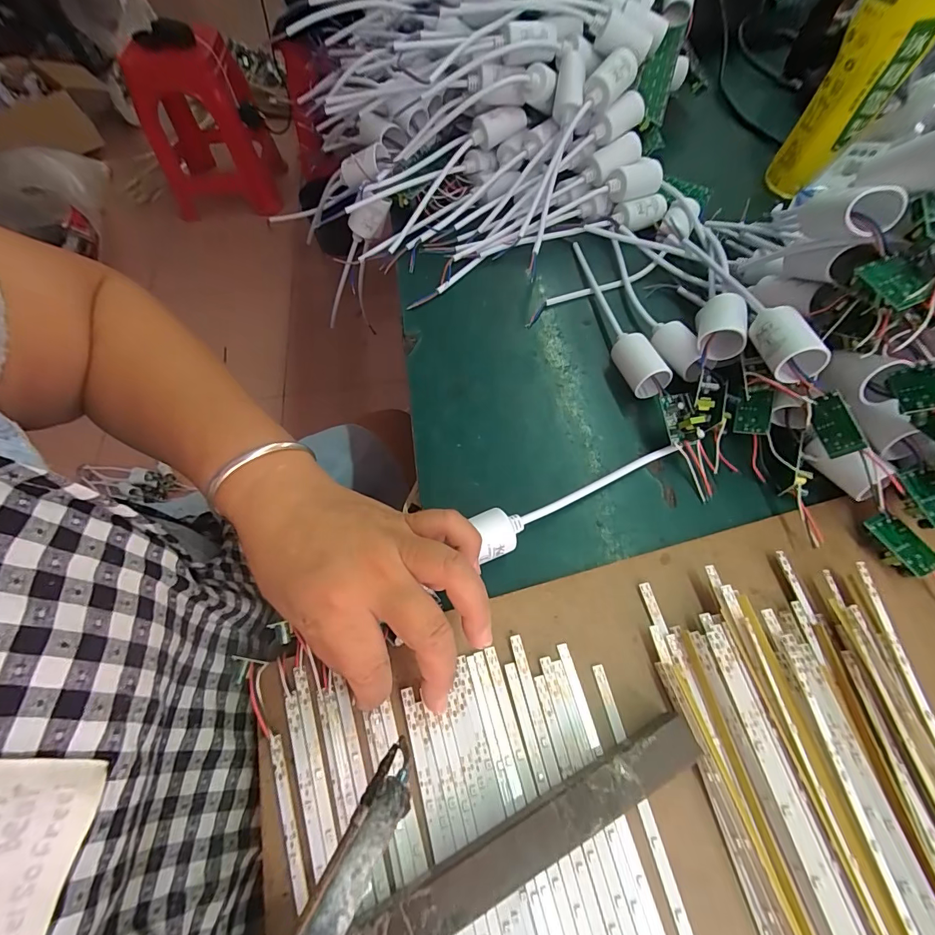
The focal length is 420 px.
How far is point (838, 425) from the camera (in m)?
0.252
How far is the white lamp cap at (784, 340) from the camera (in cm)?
26.0
